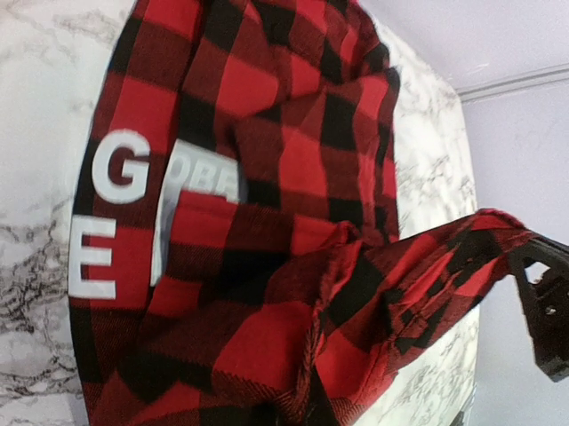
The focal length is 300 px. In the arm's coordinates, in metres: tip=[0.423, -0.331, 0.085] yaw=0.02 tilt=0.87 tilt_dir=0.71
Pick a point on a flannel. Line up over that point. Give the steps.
Flannel: pixel (287, 311)
Going straight down, the gripper lands at: (194, 325)
Gap right in the image ≈ 0.005 m
Gap up in the image ≈ 0.021 m
Image right, in the arm's axes = (cos(yaw), sin(yaw)) = (cos(0.02), sin(0.02)) = (1.000, 0.020)
Image up, in the arm's axes = (-sin(yaw), cos(yaw)) = (-0.020, 1.000)
Move = gap right × image right + gap up × image up = 0.005 × (1.000, 0.020) + 0.021 × (-0.020, 1.000) = (0.005, 0.021) m
Target = tip + move = (0.423, -0.331) + (0.005, 0.021) = (0.428, -0.310) m
Distance to move = √(0.005² + 0.021²) = 0.022 m
Already lined up (within 0.02 m)? 0.022 ≥ 0.02, so no
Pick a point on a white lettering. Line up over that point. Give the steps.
White lettering: pixel (84, 225)
Going straight down, the gripper lands at: (194, 325)
Gap right in the image ≈ -0.059 m
Gap up in the image ≈ 0.053 m
Image right, in the arm's axes = (cos(yaw), sin(yaw)) = (cos(0.02), sin(0.02)) = (1.000, 0.020)
Image up, in the arm's axes = (-sin(yaw), cos(yaw)) = (-0.020, 1.000)
Move = gap right × image right + gap up × image up = -0.059 × (1.000, 0.020) + 0.053 × (-0.020, 1.000) = (-0.060, 0.052) m
Target = tip + move = (0.423, -0.331) + (-0.060, 0.052) = (0.363, -0.279) m
Distance to move = √((-0.060)² + 0.052²) = 0.079 m
Already lined up (within 0.02 m)? 0.079 ≥ 0.02, so no
